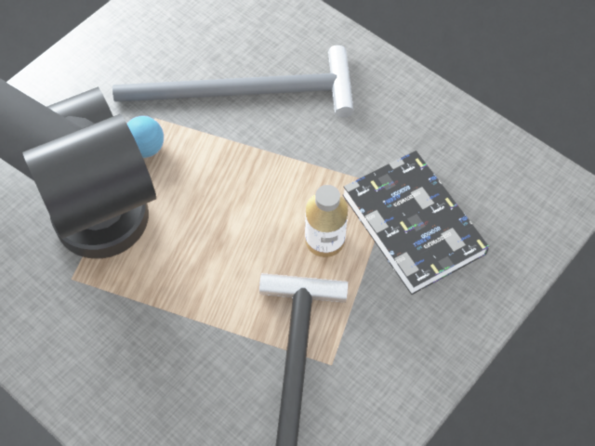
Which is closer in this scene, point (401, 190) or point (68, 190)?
point (68, 190)

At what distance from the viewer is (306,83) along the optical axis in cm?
126.6

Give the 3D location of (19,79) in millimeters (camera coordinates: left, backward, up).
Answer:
(409, -1298, 211)

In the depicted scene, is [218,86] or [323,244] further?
[218,86]

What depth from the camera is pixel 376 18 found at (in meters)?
2.459

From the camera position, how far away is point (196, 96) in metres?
1.268

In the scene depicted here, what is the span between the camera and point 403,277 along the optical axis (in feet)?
3.721

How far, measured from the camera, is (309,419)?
41.48 inches

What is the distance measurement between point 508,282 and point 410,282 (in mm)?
132

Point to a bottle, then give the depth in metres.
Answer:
(325, 222), 1.083 metres

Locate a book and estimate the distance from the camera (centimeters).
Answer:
[415, 221], 115.6 centimeters

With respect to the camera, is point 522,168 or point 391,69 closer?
point 522,168

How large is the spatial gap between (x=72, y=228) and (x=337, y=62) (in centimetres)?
54.8

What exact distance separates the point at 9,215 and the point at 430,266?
1.849 feet

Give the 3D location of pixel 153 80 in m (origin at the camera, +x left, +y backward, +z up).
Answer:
(0.211, -1.297, 0.209)

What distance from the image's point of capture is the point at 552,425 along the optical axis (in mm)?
1907

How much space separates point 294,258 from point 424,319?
18.5 centimetres

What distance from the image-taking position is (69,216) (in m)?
0.859

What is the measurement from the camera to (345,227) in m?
1.116
